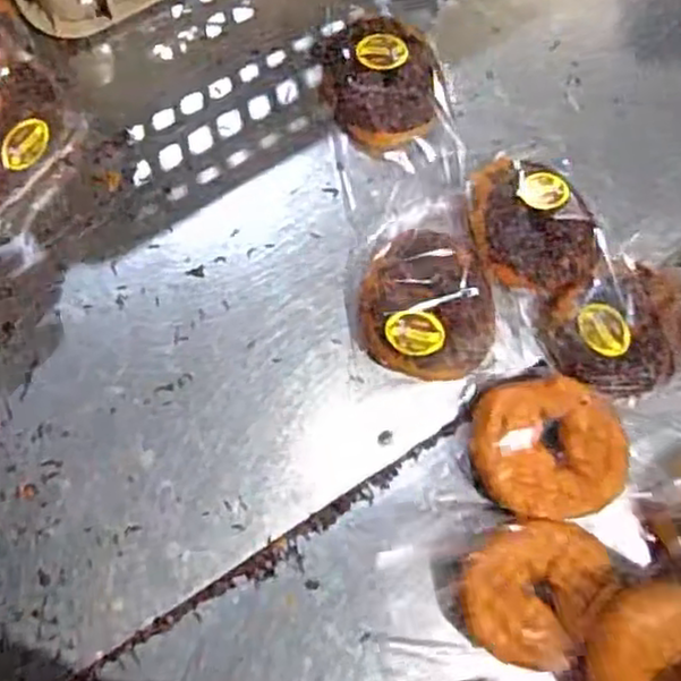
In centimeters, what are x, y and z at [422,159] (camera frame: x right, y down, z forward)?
(6.2, -14.0, 58.1)

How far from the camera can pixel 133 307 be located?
55.7 cm

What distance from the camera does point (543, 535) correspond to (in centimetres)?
53.0

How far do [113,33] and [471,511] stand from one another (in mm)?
458

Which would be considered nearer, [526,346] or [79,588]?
[79,588]

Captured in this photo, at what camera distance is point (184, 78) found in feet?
1.953

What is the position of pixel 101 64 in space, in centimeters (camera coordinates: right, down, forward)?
(-19.4, -22.4, 59.4)

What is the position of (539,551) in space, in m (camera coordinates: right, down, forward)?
(0.128, 0.133, 0.527)

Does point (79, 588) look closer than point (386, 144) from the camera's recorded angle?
Yes

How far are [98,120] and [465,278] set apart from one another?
1.009 ft

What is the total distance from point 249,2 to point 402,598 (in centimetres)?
47.3

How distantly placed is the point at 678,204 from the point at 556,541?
0.279m

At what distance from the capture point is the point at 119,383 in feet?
1.798

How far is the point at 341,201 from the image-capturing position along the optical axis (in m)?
0.584

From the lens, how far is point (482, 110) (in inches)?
24.15

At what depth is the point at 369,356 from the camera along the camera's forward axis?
56.8 cm

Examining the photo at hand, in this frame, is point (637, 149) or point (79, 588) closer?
point (79, 588)

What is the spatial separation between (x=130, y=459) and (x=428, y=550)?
0.702 ft

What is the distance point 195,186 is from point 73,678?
0.346 meters

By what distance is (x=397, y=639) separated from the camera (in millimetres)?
540

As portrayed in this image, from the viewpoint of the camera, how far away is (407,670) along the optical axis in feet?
1.748
